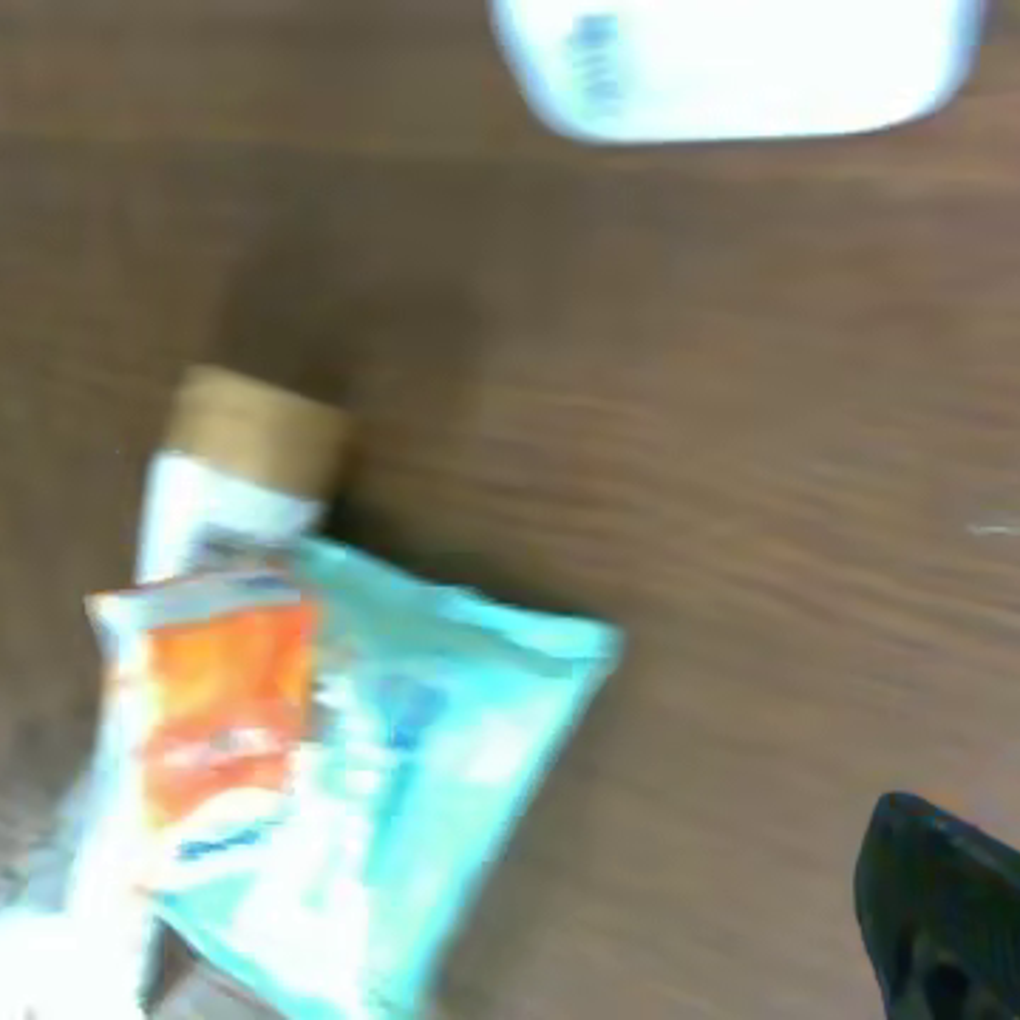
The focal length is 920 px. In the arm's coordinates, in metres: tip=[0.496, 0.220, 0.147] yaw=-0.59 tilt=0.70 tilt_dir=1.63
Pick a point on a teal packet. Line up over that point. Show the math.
Teal packet: at (457, 678)
Going straight down, the gripper lands at: (662, 709)
Gap right in the image ≈ -0.044 m
Gap up in the image ≈ 0.008 m
Image right, in the arm's axes = (cos(yaw), sin(yaw)) = (cos(-0.59), sin(-0.59)) = (0.831, -0.556)
Image up, in the arm's axes = (-sin(yaw), cos(yaw)) = (0.556, 0.831)
Move = gap right * image right + gap up * image up = -0.044 * (0.831, -0.556) + 0.008 * (0.556, 0.831) = (-0.032, 0.031) m
Goal = tip + move = (0.496, 0.220) + (-0.032, 0.031) = (0.464, 0.251) m
Distance to move = sqrt((-0.032)^2 + 0.031^2) = 0.045 m
Lined up to begin with (within 0.02 m)? 0.045 >= 0.02, so no
